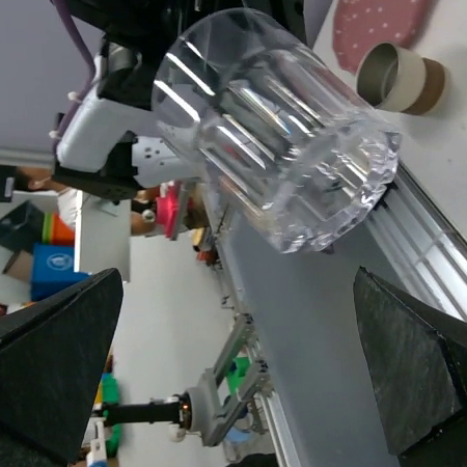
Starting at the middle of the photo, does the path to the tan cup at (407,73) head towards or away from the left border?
Away from
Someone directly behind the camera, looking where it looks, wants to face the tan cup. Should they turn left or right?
Right
